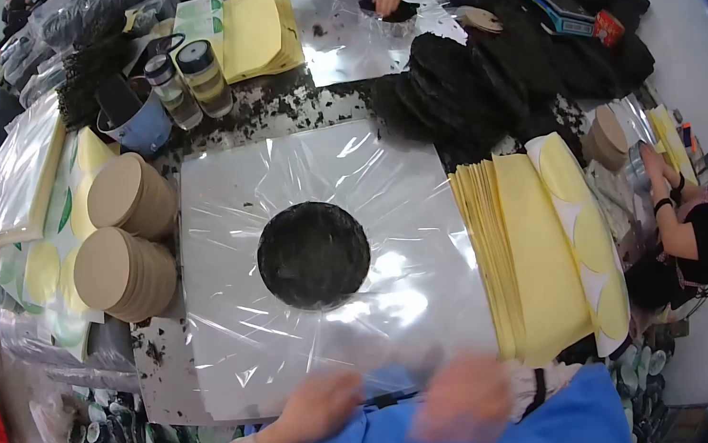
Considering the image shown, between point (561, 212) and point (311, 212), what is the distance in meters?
0.530

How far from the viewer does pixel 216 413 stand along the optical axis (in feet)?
1.293

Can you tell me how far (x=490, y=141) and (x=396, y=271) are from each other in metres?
0.369

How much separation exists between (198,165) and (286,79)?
298 mm

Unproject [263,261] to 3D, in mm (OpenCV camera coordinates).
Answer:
(-137, 62, 430)

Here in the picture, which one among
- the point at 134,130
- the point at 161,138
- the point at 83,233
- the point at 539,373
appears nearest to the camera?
the point at 539,373

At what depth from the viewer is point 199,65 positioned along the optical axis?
1.458 ft

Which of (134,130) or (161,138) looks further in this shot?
(161,138)

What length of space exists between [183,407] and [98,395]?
1.265 metres

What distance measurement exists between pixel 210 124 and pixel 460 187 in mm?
548

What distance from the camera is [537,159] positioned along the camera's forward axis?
535 millimetres

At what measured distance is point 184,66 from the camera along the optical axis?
43.0 centimetres

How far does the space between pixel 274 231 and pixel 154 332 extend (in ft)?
1.032

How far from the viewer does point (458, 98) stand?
498mm

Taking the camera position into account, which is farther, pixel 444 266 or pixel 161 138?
pixel 161 138

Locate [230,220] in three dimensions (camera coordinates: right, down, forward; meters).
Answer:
(-0.226, -0.001, 0.502)

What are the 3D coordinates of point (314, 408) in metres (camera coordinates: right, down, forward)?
(-0.040, 0.225, 0.297)

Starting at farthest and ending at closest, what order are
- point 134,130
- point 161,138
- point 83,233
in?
point 161,138 → point 134,130 → point 83,233

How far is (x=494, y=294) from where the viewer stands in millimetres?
476

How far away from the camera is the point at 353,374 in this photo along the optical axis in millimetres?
337

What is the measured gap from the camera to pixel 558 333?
0.467m

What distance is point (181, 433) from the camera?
28.72 inches
